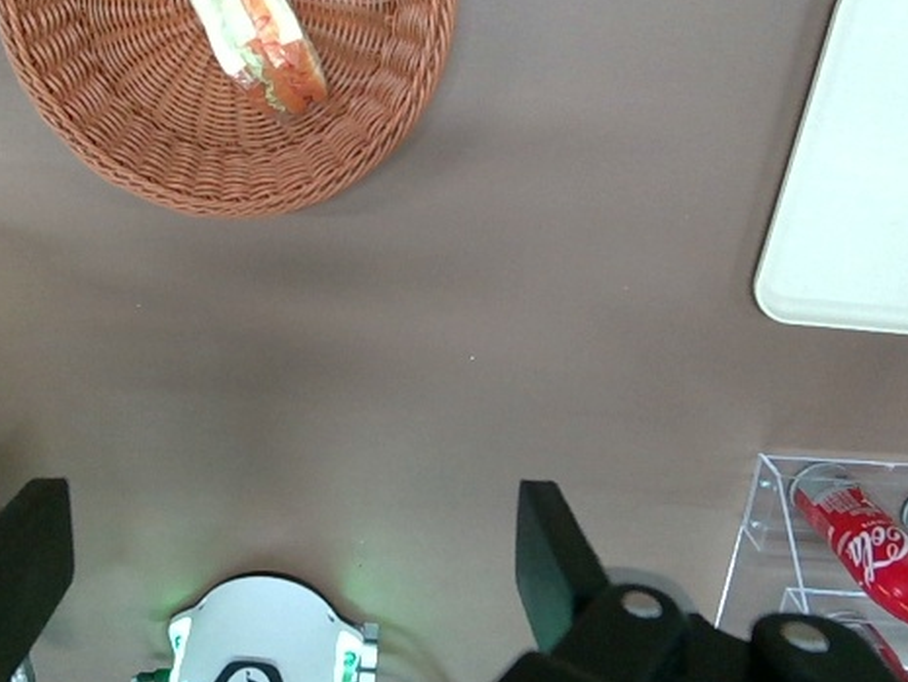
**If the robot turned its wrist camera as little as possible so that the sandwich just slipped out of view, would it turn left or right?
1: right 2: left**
1

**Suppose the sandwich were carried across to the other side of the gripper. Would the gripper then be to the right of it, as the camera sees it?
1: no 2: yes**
1

